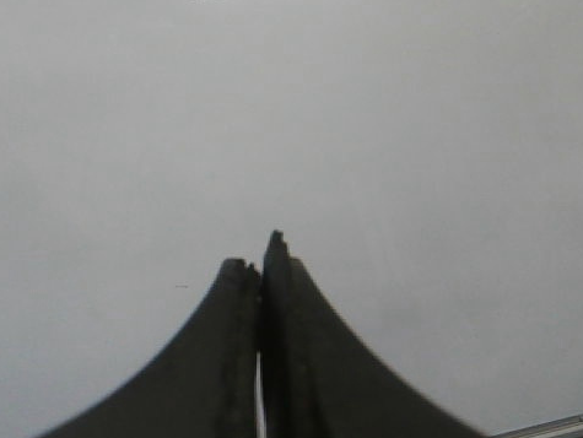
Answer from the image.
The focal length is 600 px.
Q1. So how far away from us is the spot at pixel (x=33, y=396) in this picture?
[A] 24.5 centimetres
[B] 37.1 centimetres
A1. [B]

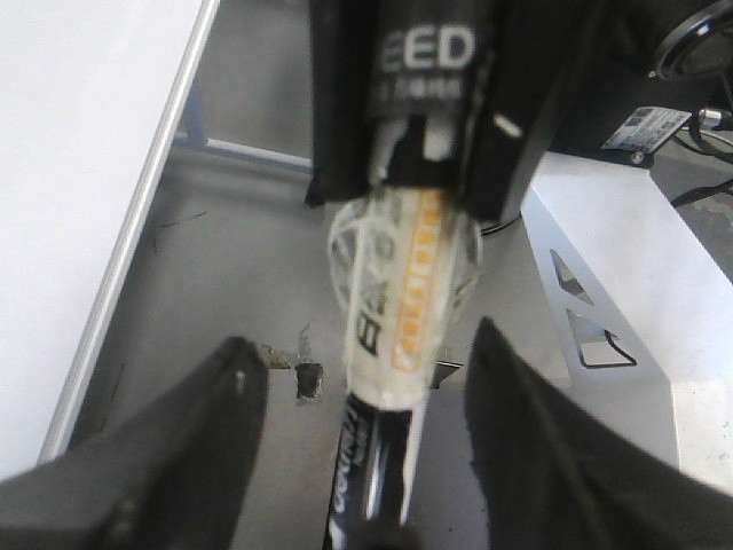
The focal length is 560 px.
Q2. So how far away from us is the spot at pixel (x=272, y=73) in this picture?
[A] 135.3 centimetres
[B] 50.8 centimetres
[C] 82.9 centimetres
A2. [A]

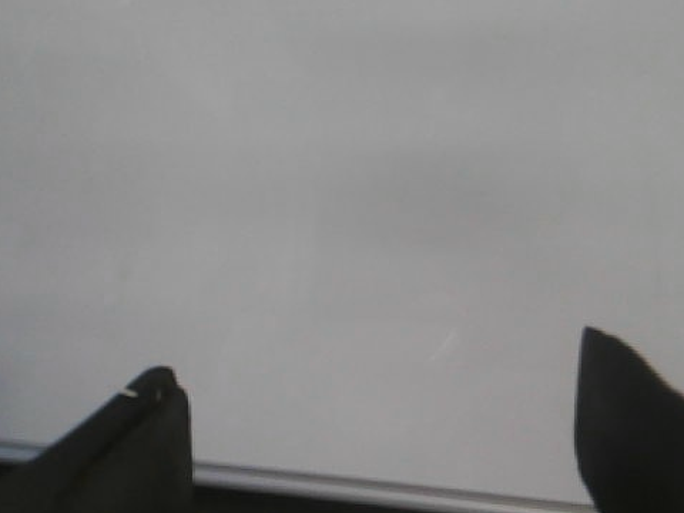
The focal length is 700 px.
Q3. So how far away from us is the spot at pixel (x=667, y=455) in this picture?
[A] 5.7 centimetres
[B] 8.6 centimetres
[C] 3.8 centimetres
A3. [B]

